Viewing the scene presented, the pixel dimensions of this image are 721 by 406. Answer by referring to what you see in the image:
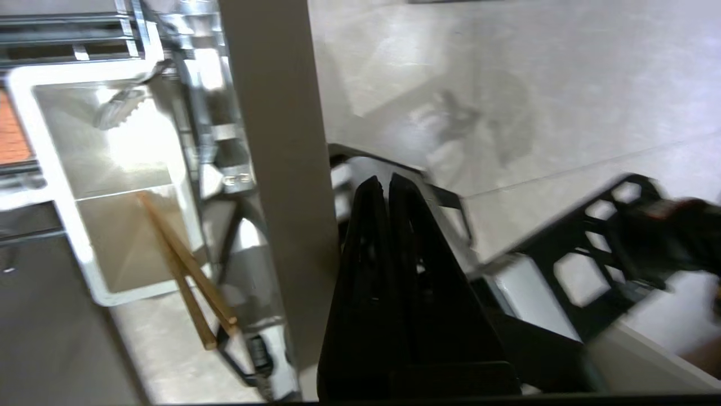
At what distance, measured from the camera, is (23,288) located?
0.498 m

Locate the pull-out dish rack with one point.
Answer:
[209,129]

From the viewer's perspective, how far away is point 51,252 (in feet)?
1.836

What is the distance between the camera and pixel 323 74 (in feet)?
2.816

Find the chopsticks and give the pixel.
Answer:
(186, 270)

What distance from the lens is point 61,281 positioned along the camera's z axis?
576 mm

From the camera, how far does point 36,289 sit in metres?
0.522
